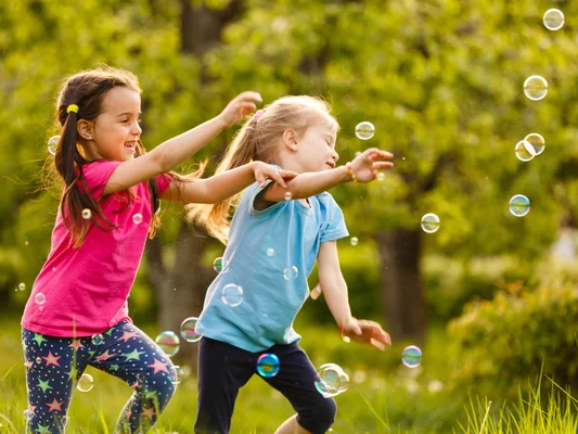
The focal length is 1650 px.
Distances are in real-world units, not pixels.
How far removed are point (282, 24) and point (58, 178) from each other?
7.39 meters

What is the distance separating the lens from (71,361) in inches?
215

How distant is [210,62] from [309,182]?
8135mm

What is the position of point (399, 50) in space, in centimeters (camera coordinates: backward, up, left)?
(-1402, 141, -94)

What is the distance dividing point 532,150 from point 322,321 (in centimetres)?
2313

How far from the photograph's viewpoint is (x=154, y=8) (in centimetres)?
1754

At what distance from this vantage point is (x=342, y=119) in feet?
40.8

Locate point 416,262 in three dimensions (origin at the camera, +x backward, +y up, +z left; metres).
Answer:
(-21.42, -0.58, -1.66)

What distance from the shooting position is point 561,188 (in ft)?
64.3

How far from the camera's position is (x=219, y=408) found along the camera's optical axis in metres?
5.64

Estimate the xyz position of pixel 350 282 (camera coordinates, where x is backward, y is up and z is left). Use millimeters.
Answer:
(-30600, -1215, -1144)

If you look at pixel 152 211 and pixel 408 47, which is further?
pixel 408 47

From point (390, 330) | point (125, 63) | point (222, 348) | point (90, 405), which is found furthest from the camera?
point (390, 330)

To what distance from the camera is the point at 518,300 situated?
1132cm

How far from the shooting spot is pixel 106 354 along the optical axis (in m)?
5.53

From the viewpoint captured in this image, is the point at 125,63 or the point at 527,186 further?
the point at 527,186

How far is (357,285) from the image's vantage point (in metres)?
30.6

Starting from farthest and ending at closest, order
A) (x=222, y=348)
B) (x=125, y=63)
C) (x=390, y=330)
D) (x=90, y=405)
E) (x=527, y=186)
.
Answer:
(x=390, y=330) → (x=527, y=186) → (x=125, y=63) → (x=90, y=405) → (x=222, y=348)

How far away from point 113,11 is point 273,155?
10.8m

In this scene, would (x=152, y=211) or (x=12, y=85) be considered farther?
(x=12, y=85)

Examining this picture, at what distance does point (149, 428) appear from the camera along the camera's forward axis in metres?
5.59

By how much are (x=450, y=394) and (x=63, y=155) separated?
6113mm

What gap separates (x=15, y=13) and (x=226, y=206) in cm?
932
